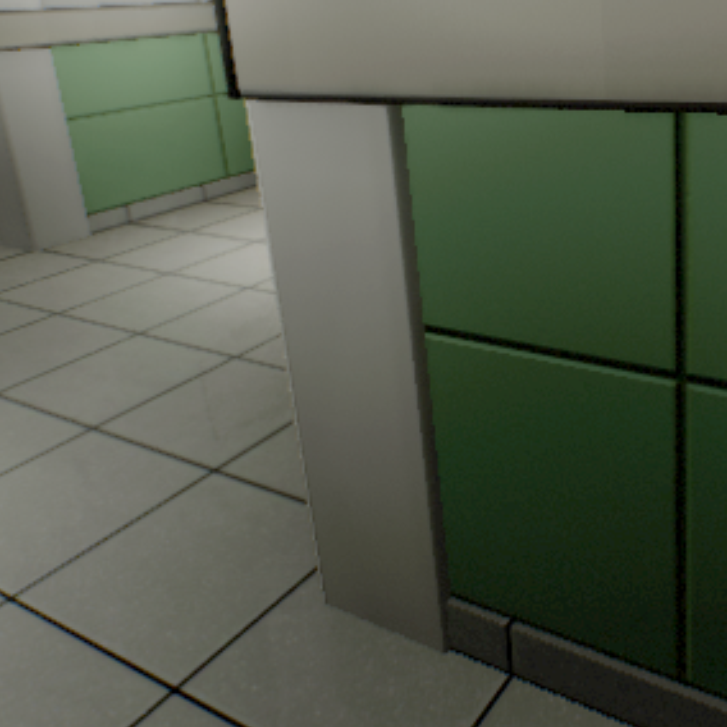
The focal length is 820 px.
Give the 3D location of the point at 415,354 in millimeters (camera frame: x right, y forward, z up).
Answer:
(89, 1304, 20)

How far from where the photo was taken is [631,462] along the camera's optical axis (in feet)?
3.76

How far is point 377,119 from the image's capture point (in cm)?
116

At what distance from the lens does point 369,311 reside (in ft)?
4.36

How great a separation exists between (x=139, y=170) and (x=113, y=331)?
71.9 inches

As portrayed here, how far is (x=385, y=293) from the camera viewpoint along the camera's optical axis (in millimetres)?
1291

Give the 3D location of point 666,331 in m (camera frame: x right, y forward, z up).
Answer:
(0.40, 1.02, 0.04)

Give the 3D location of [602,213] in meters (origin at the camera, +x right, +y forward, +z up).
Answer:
(0.31, 1.02, 0.20)

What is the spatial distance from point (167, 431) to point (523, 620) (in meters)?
1.34

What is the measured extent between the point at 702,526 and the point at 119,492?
1518 millimetres

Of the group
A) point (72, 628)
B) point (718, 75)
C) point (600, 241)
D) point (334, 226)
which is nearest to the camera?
point (718, 75)

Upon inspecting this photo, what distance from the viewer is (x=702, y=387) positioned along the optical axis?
3.35ft

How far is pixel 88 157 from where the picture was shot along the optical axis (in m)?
4.55

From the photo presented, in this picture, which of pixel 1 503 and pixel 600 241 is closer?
pixel 600 241

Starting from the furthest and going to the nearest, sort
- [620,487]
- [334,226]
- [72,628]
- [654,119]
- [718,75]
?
[72,628] → [334,226] → [620,487] → [654,119] → [718,75]

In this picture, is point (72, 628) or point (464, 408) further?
point (72, 628)

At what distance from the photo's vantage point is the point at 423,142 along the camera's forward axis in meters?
1.16

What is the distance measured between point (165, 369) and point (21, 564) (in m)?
0.95

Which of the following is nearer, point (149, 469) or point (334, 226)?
point (334, 226)

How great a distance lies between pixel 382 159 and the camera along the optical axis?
1.19 m

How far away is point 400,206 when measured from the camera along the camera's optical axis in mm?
1205

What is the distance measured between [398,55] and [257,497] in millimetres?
1283

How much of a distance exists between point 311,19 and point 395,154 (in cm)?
22
